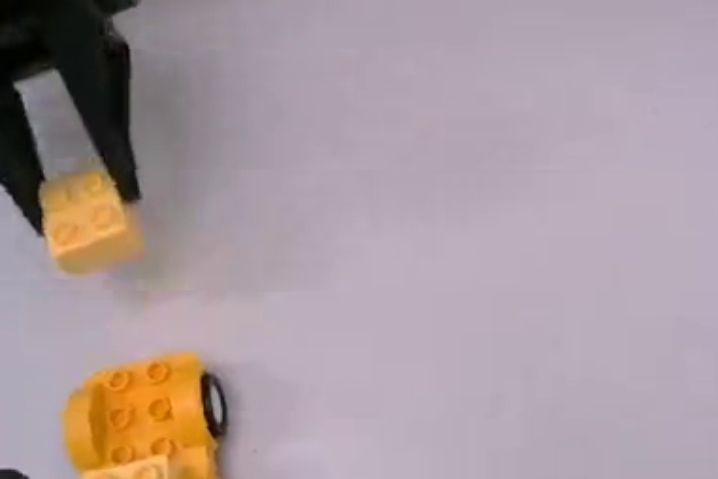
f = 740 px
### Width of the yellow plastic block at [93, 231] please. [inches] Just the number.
1.3

